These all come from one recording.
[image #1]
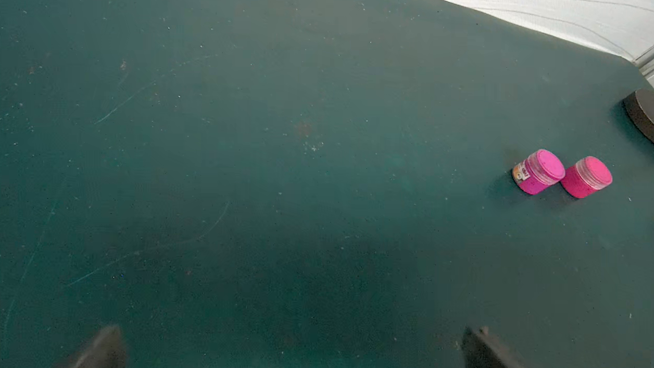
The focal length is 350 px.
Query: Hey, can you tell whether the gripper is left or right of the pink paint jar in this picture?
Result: left
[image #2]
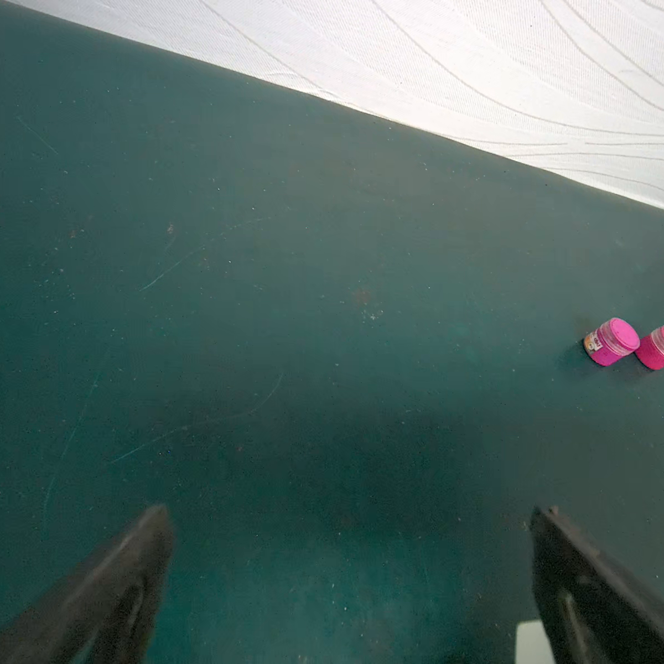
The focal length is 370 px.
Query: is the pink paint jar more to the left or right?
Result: right
